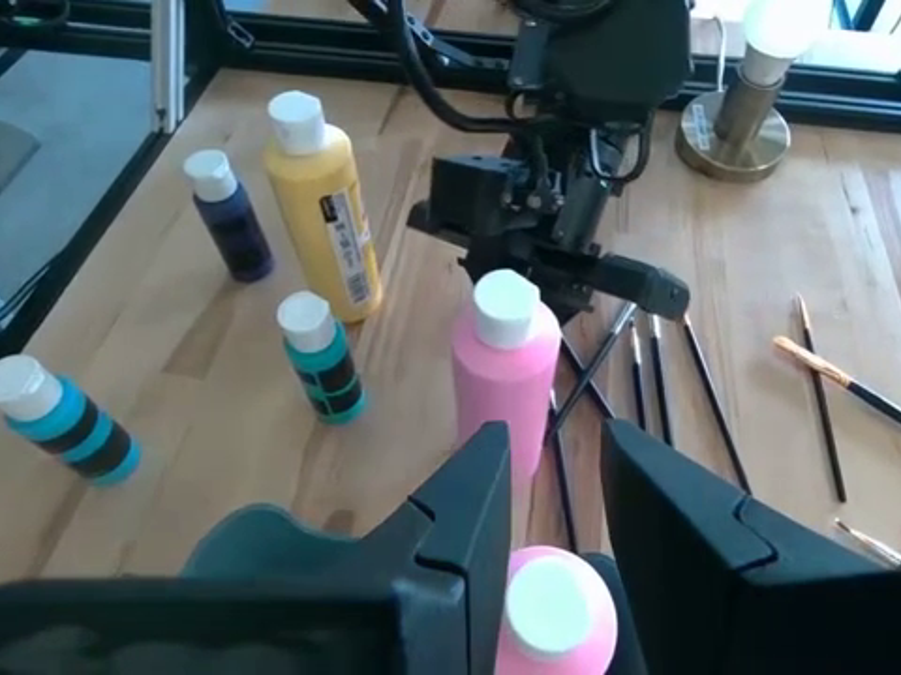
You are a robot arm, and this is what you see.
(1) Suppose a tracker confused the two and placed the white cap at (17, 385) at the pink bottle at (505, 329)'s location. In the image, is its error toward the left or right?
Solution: Right
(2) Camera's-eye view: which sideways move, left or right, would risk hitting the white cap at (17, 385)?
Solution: Left
